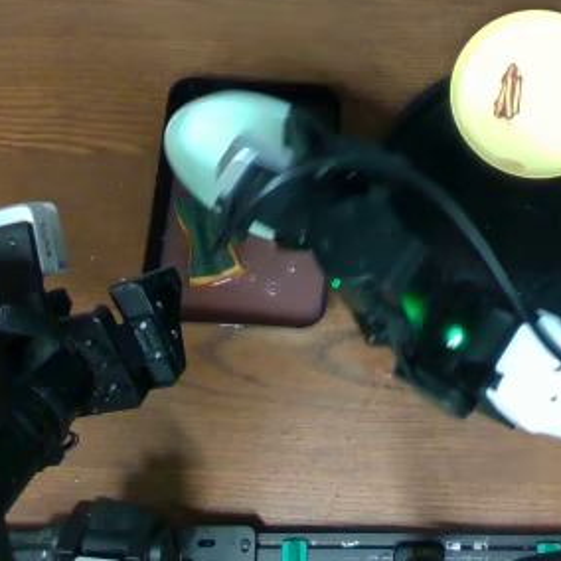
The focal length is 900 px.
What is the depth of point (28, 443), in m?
0.455
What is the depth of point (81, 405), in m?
0.507
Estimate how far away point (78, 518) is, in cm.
70.0
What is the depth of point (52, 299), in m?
0.600
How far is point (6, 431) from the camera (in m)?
0.447
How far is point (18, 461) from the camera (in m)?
0.446
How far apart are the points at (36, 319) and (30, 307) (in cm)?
1.7
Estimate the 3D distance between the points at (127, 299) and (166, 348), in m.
0.037
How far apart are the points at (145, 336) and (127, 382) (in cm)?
2.7
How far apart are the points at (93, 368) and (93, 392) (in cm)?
1.7
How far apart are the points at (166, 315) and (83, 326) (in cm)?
7.6
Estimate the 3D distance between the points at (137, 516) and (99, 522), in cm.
2.8
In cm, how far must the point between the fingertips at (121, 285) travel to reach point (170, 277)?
4.9
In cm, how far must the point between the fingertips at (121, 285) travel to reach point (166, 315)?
5.6
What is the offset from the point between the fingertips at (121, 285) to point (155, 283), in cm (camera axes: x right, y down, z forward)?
3.7, -0.7, -6.5
